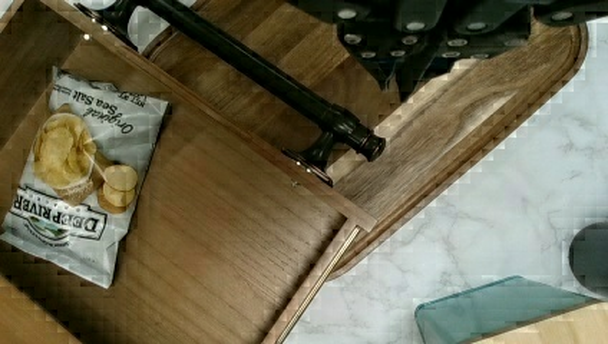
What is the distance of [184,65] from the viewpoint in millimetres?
461

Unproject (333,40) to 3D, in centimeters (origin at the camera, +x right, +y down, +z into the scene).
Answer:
(2.3, -13.0, 45.4)

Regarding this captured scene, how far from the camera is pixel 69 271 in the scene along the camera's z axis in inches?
17.03

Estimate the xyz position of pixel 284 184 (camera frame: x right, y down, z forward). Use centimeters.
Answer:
(-2.5, 1.6, 43.0)

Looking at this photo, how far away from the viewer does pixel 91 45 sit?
0.448 meters

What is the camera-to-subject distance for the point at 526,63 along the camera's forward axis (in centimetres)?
43.3

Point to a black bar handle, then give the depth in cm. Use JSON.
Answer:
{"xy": [273, 70], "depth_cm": 38.6}

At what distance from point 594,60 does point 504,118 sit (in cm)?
10.7

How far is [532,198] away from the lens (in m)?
0.435

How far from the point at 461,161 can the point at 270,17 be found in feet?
0.795

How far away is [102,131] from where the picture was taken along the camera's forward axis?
40.0cm

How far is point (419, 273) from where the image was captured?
442 mm

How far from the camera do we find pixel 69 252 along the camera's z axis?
40.7cm

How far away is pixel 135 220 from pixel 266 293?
14.7cm

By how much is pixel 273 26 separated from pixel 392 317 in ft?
1.049
